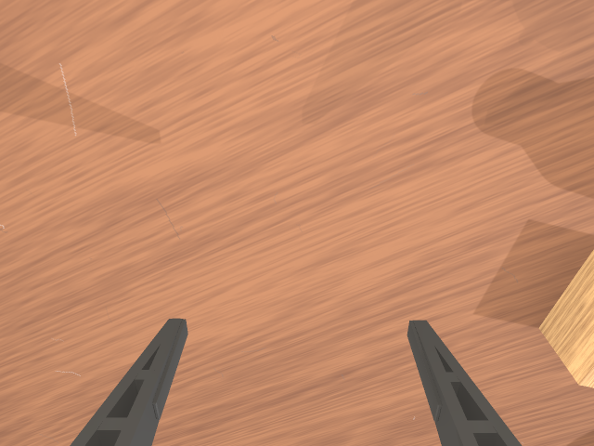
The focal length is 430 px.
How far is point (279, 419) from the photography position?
31.9 cm

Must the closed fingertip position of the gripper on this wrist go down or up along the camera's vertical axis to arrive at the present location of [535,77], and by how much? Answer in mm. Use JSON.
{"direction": "up", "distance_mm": 102}

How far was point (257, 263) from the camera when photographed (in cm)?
25.1

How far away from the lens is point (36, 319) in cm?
27.2

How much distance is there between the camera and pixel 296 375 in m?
0.30

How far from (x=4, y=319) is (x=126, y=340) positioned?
77 mm

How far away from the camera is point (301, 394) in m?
0.30

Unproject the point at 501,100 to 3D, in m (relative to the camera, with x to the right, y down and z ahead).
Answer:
(0.098, -0.059, 0.204)

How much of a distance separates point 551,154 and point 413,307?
0.12 metres

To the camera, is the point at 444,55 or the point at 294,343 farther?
the point at 294,343

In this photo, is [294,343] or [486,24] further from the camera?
[294,343]

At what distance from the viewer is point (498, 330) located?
27.5 centimetres

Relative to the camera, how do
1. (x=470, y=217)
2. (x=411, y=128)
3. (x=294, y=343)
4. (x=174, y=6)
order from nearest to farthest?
(x=174, y=6) → (x=411, y=128) → (x=470, y=217) → (x=294, y=343)

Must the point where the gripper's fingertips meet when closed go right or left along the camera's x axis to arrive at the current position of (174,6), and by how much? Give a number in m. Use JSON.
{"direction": "left", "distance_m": 0.054}

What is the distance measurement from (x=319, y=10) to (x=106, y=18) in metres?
0.09

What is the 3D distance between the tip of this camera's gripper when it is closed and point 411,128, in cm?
12.2

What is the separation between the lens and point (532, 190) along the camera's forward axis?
0.745ft

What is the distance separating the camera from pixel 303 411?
31.4cm

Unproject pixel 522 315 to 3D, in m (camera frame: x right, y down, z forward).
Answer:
(0.143, 0.058, 0.269)

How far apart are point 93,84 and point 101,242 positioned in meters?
0.09

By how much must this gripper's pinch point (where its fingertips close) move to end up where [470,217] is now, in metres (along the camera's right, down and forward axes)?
(0.095, -0.037, 0.095)

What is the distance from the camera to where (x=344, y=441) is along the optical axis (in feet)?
1.09

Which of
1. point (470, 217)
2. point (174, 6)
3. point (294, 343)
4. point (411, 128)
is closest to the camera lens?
point (174, 6)

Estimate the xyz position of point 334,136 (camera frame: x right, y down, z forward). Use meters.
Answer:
(0.019, -0.043, 0.213)

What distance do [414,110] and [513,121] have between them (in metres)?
0.05

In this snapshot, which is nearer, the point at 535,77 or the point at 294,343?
the point at 535,77

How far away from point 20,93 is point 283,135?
0.13 meters
